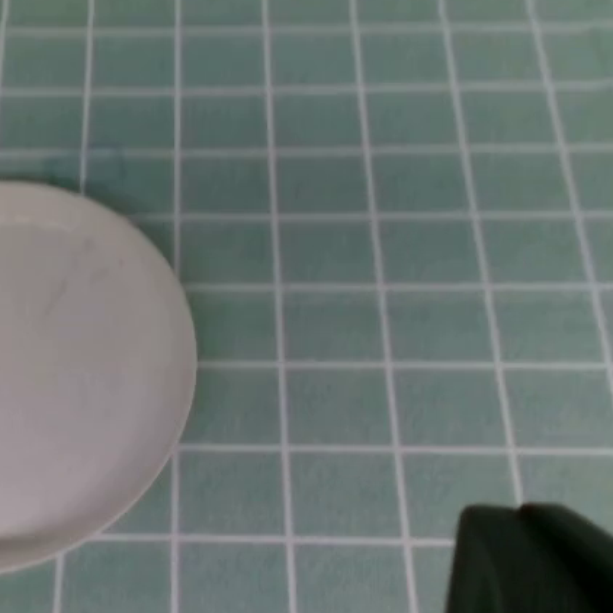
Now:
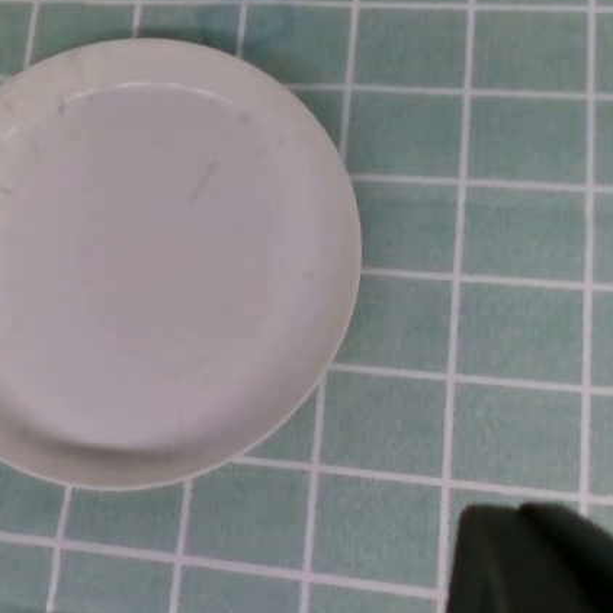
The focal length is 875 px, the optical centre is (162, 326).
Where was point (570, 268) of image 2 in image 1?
[372, 350]
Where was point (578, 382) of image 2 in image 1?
[390, 443]
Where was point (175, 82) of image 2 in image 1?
[28, 215]
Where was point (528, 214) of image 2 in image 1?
[332, 309]
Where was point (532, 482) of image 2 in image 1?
[362, 532]
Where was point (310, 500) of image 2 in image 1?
[172, 570]
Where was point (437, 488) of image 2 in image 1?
[283, 545]
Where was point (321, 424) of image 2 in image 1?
[177, 500]
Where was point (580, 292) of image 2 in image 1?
[382, 370]
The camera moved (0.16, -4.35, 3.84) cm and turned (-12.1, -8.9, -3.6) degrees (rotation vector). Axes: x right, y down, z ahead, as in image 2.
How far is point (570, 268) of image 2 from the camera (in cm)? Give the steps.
Same point in image 1: (372, 350)
Lens distortion: small
Corrected for the turn = (372, 350) rotated by (12.1, 8.9, 3.6) degrees = (531, 178)
Parallax in y = 178 - 268 = -90 px
Pixels from centre = 178 - 326 = -148 px
Depth = (focal length · move down - pixels from centre · move ahead) / parallax = (875 · (-4.35) - (-148) · 3.84) / (-90) = (-3806.25 - (-568.32)) / (-90) = -3237.93 / (-90) = 36.0 cm
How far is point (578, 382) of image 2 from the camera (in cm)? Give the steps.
Same point in image 1: (390, 443)
Lens distortion: small
Corrected for the turn = (390, 443) rotated by (12.1, 8.9, 3.6) degrees = (538, 278)
Parallax in y = 278 - 382 = -104 px
Pixels from centre = 278 - 326 = -48 px
Depth = (focal length · move down - pixels from centre · move ahead) / parallax = (875 · (-4.35) - (-48) · 3.84) / (-104) = (-3806.25 - (-184.32)) / (-104) = -3621.93 / (-104) = 34.8 cm
